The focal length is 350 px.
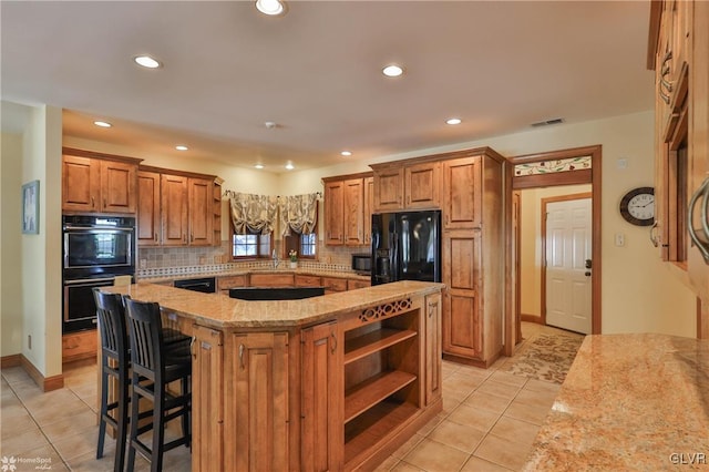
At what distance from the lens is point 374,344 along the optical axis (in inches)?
97.0

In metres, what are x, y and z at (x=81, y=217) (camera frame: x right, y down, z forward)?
(-3.01, -0.20, 3.90)

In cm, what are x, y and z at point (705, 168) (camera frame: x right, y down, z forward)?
(60, -12, 61)

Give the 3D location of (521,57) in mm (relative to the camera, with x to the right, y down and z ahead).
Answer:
(1140, -1224, 2418)

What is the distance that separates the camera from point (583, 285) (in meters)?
5.29

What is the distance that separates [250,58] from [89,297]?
10.9 feet

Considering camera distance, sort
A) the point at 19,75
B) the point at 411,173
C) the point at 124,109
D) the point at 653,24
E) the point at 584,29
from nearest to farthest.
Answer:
the point at 653,24 < the point at 584,29 < the point at 19,75 < the point at 124,109 < the point at 411,173

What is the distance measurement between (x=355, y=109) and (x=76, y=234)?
328 centimetres

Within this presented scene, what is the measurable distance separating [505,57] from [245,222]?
4.80m

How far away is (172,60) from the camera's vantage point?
2.44 meters

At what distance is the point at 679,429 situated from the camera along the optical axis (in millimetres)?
997

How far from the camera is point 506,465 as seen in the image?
2289mm

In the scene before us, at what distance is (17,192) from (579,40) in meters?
5.74

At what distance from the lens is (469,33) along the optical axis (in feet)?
7.04

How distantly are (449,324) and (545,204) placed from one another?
308 centimetres

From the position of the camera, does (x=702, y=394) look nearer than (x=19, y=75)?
Yes

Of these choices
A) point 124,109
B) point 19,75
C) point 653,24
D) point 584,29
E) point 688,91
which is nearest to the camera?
point 688,91

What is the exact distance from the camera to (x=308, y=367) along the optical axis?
72.6 inches

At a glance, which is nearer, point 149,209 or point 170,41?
point 170,41

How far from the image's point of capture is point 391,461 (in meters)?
2.33

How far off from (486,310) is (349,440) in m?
2.33

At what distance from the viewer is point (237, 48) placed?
2289 mm

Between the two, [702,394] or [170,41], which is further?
[170,41]
